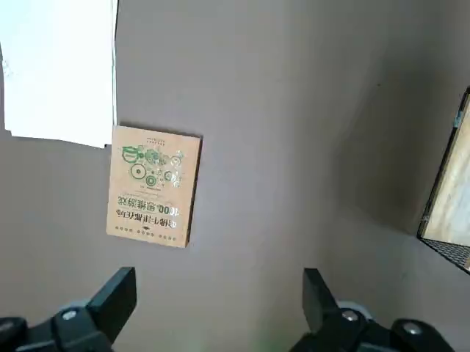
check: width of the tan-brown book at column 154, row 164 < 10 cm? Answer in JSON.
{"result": false}

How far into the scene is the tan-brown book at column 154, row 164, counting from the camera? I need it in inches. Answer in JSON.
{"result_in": 22.2}

